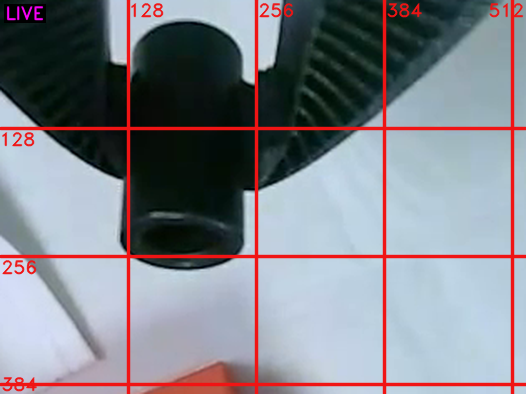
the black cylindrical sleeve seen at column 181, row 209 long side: 4.4 cm
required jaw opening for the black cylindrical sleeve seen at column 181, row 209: 2.1 cm
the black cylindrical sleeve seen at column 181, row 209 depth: 11.9 cm
